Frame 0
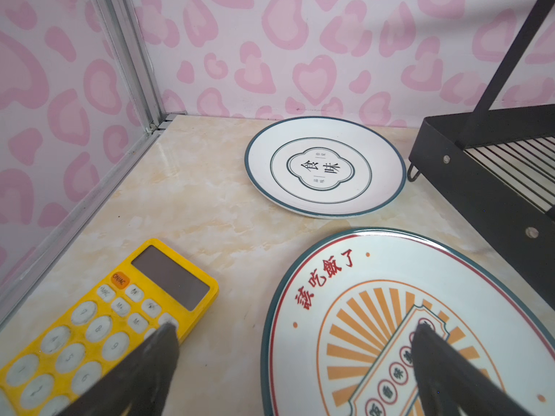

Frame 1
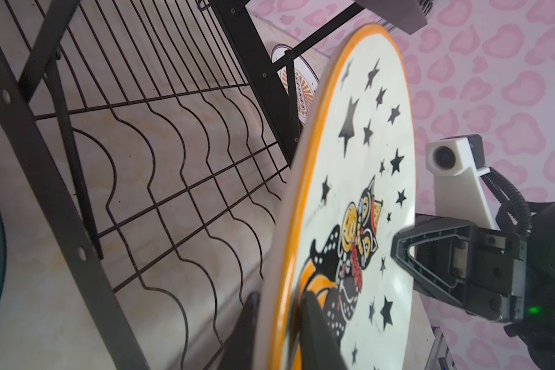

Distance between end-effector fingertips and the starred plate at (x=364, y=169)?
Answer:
3.1 inches
